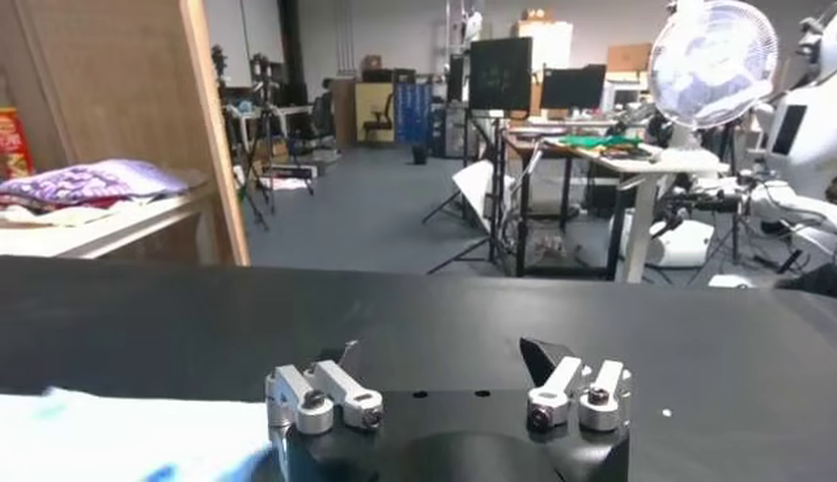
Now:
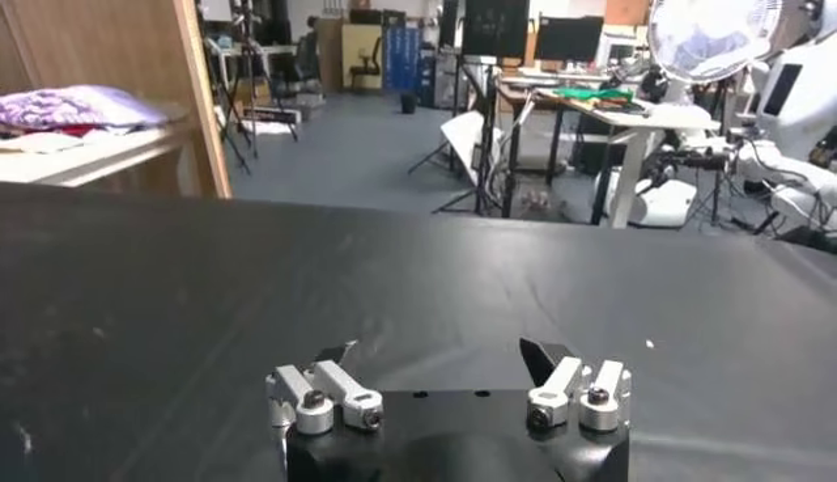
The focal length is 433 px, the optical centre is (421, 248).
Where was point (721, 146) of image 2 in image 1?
[732, 187]
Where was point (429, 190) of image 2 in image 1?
[443, 239]
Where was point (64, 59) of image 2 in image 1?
[97, 134]
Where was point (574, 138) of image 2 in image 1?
[585, 181]
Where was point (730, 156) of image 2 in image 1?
[742, 198]
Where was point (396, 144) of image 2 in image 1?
[410, 195]
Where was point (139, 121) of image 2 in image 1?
[161, 190]
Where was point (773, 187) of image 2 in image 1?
[792, 227]
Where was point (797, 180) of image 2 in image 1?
[815, 219]
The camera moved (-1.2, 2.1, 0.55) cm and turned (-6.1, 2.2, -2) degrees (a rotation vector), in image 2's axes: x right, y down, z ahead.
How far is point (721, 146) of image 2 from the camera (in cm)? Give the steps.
In image 1: (732, 187)
Lens distortion: small
With the camera's turn undone = (732, 187) rotated by (6.1, -2.2, 2) degrees = (716, 152)
Shift in y = 152 − 146 = 6 px, too small to triangulate
Estimated depth ≈ 128.4 cm
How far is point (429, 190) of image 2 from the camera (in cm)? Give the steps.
In image 1: (443, 239)
Lens distortion: small
With the camera's turn undone = (443, 239) rotated by (6.1, -2.2, 2) degrees = (428, 193)
Shift in y = 193 − 190 = 3 px, too small to triangulate
Estimated depth ≈ 312.3 cm
